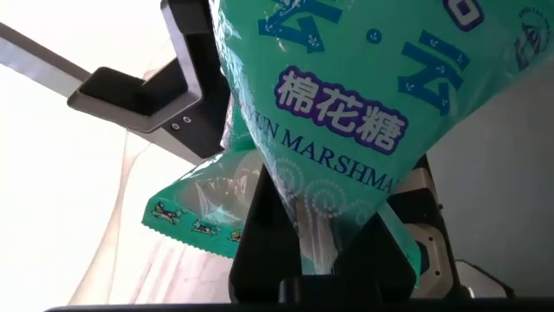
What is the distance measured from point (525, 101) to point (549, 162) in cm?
34.5

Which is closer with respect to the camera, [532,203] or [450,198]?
[532,203]

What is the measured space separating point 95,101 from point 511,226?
4.673 ft

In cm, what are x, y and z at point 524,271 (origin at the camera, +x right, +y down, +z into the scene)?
(90.0, 42.3, 101.1)

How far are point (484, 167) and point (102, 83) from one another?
1.54m

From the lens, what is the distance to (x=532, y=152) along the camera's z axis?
1146 mm

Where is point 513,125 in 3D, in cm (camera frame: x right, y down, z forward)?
(107.8, -13.5, 126.3)

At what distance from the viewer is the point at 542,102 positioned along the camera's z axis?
1210 millimetres

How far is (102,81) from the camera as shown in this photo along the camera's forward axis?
30.0 centimetres

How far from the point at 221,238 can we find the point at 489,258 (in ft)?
4.53

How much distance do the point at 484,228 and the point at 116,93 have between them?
1430mm

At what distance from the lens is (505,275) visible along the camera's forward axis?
104.2 cm

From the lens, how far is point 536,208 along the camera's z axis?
1056 millimetres

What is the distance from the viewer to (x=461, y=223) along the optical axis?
127.6 centimetres

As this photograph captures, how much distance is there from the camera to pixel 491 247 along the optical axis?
1.13 metres

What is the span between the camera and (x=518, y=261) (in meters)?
1.04

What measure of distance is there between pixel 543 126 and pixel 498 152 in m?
0.18

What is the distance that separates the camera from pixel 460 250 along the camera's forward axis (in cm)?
121.9

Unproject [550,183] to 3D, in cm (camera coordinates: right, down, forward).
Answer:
(103.1, 10.6, 104.9)
